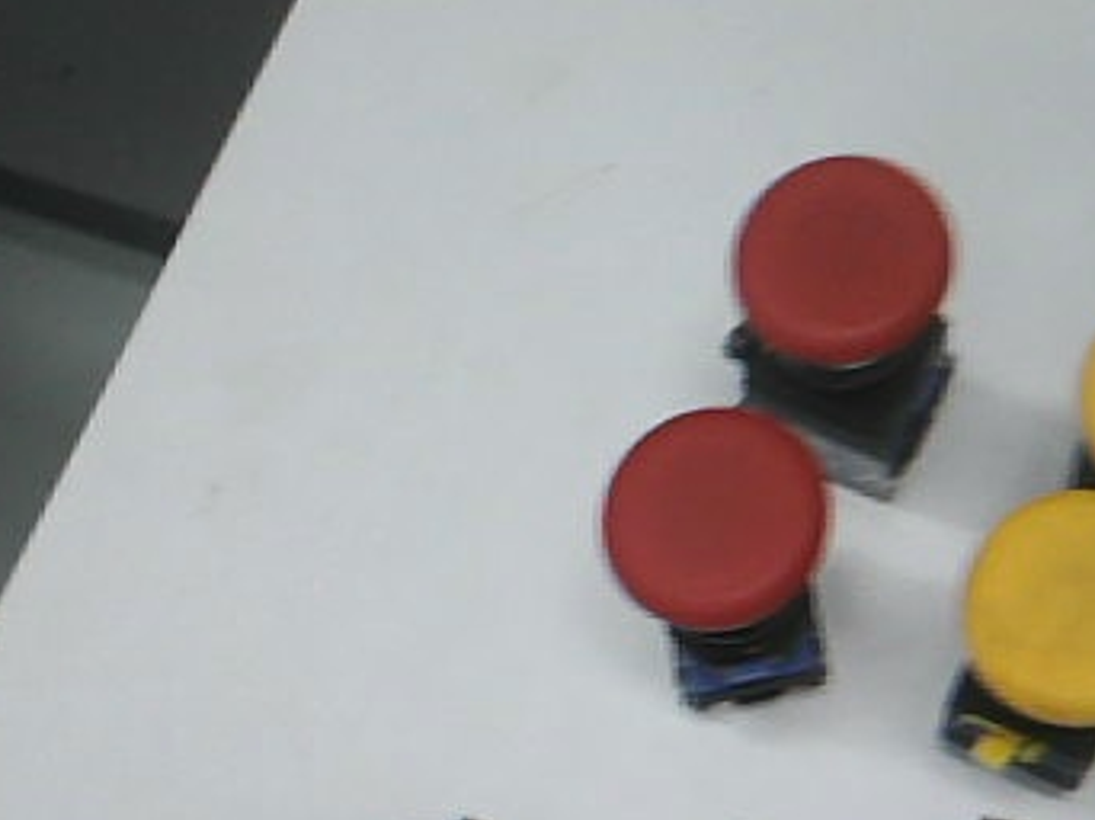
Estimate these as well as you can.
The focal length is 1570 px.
estimated width of the red button at (x=718, y=504) ... 37 mm.
the red button at (x=718, y=504) depth ... 256 mm.
